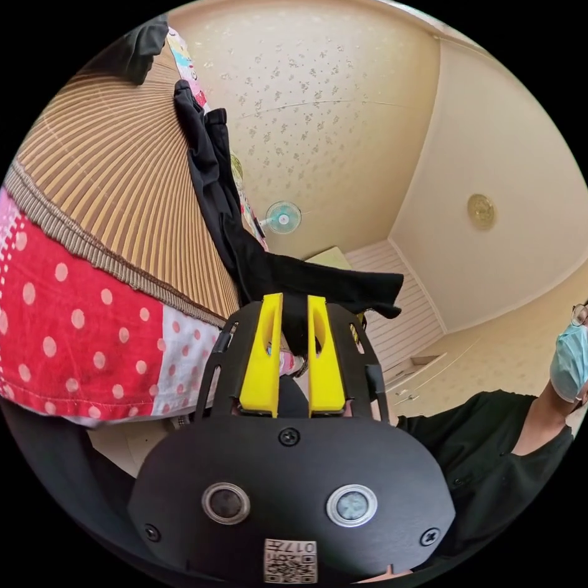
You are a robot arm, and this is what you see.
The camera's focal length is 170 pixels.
(1) Which one's nearer, the point at (x=339, y=374) or the point at (x=360, y=434)?
Solution: point at (x=360, y=434)
(2) What depth does the camera see the point at (x=329, y=408) at? Report lengths in inches.
Solution: 2.3
(3) Report the depth value at the point at (x=301, y=457). Report lengths in inches.
Solution: 1.5
